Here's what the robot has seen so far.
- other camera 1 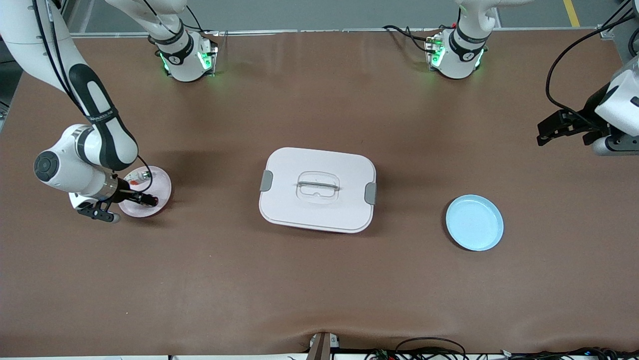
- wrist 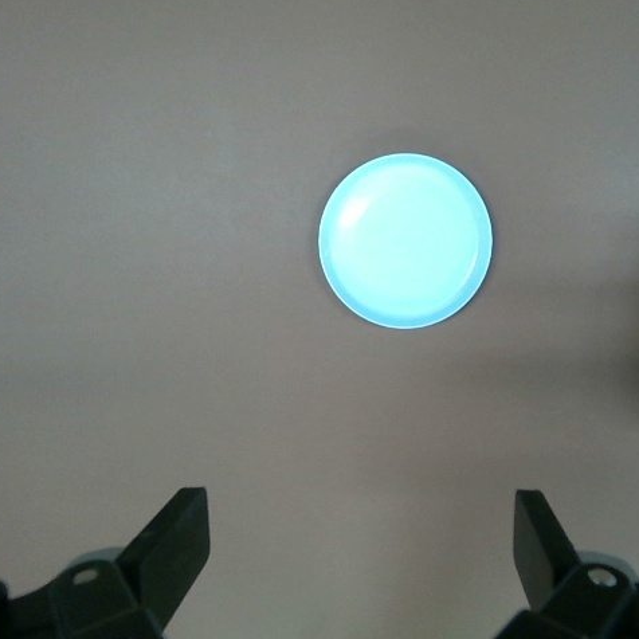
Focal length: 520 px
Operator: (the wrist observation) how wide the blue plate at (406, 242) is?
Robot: 18.8 centimeters
